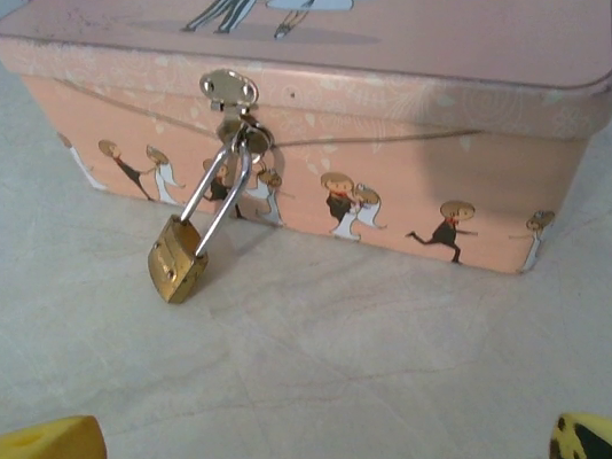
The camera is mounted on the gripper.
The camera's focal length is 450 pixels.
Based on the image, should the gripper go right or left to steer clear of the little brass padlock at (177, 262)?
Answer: Right.
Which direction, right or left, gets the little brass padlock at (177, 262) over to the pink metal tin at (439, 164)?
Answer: Right.
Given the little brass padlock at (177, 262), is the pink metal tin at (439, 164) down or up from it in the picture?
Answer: Up.
